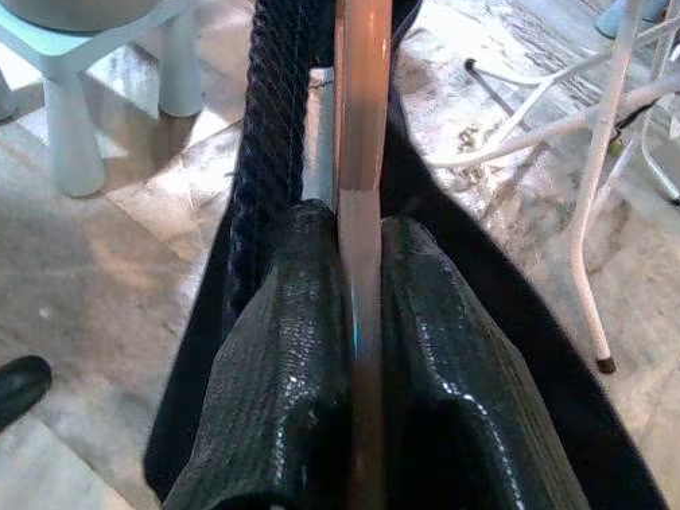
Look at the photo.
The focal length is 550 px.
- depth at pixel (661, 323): 1123 millimeters
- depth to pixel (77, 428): 739 millimeters
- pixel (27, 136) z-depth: 943 millimeters
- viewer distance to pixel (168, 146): 1017 millimeters
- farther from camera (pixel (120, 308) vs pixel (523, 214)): Pixel (523, 214)
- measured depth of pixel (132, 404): 776 millimeters
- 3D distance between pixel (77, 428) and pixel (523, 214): 915 millimeters
